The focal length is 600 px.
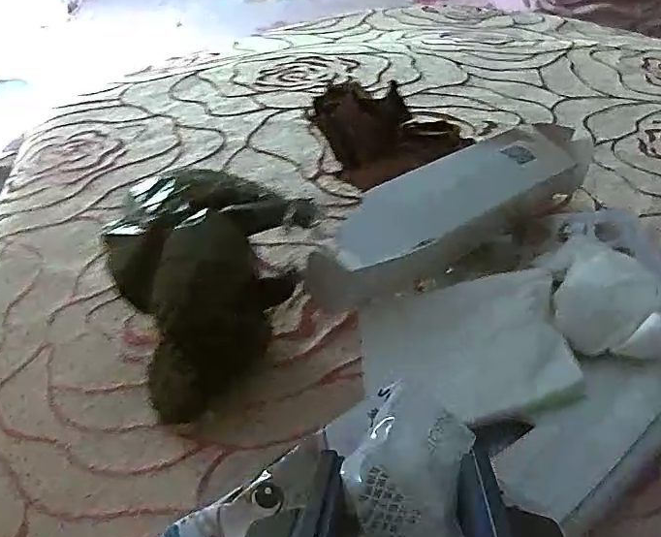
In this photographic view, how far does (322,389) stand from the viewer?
0.595 feet

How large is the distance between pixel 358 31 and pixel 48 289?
0.309m

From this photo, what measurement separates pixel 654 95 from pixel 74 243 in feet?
1.100

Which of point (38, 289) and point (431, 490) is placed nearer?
point (431, 490)

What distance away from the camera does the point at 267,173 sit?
0.265 m

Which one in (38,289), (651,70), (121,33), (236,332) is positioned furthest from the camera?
(121,33)

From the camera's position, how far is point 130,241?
0.582ft

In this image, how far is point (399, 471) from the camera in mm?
105

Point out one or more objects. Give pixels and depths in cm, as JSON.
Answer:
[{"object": "long white box", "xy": [456, 224], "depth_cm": 18.0}, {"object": "brown wrapper", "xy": [374, 127], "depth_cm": 23.5}, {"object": "crumpled printed plastic bag", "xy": [398, 486], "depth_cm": 10.4}, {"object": "black bag", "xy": [204, 301], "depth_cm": 16.7}]

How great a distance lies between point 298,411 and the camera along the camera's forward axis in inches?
6.90

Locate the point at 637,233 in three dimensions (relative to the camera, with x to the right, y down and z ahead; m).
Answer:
(0.124, -0.017, 0.222)

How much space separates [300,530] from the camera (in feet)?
0.292

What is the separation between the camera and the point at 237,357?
17.3 cm

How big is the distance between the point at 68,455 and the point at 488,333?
0.132 meters

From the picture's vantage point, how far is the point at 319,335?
0.197 m

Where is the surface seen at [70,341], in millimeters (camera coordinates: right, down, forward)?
(-94, 24, 200)

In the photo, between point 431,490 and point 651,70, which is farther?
point 651,70

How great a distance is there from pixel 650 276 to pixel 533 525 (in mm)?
110
